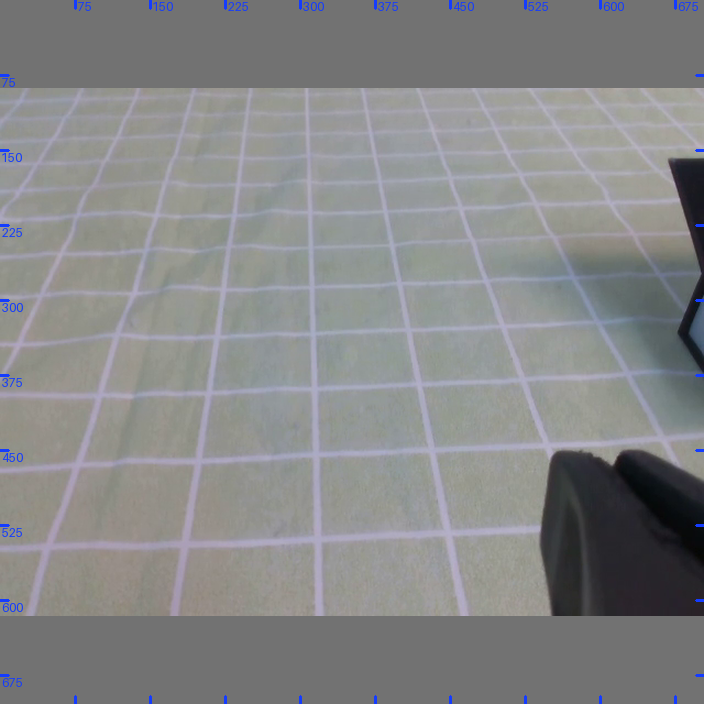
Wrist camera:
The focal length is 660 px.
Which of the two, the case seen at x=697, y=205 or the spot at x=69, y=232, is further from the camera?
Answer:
spot at x=69, y=232
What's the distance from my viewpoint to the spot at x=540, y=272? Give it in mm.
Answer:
388
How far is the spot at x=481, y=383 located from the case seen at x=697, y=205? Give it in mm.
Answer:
129
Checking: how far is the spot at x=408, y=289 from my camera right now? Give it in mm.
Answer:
380
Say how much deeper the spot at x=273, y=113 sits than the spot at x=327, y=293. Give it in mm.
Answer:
205
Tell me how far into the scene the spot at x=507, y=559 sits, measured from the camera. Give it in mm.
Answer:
249
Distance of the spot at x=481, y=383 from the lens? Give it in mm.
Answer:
320
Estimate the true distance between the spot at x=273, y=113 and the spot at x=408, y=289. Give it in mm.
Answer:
290
